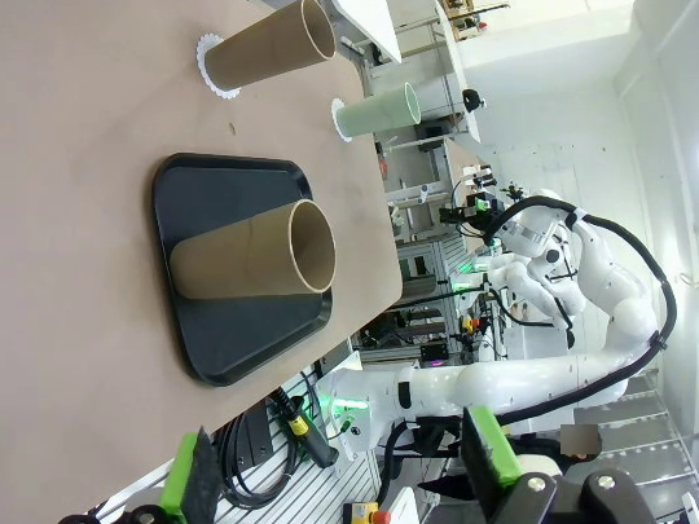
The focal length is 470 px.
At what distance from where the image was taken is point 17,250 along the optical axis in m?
0.299

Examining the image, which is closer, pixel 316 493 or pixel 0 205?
pixel 0 205

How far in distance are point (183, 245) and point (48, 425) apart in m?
0.223

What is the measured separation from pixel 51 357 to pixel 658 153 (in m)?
4.265

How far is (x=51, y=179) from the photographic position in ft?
1.091

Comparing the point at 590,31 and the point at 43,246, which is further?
the point at 590,31

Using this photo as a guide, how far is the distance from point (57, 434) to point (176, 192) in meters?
0.272

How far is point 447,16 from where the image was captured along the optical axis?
3.331 m

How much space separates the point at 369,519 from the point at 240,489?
46.6cm

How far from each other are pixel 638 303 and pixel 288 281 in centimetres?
73.8

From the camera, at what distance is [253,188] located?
1.944 feet

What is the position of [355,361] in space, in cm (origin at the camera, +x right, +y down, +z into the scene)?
(1.5, 25.8, 119.7)

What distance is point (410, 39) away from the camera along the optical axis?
11.496ft

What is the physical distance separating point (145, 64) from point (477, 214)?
0.749 meters

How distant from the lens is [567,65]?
3.427 meters

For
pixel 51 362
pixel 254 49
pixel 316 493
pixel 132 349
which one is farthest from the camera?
pixel 316 493

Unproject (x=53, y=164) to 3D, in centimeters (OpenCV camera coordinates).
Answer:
(-24.9, -8.1, 33.5)

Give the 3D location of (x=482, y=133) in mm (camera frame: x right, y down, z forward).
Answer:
(1272, -1223, 4259)

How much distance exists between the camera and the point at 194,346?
0.466 meters

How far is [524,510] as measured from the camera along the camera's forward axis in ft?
0.257

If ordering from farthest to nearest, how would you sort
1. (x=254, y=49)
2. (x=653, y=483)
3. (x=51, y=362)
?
(x=653, y=483)
(x=254, y=49)
(x=51, y=362)

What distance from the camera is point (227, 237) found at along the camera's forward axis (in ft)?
1.394

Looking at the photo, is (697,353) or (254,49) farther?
(697,353)
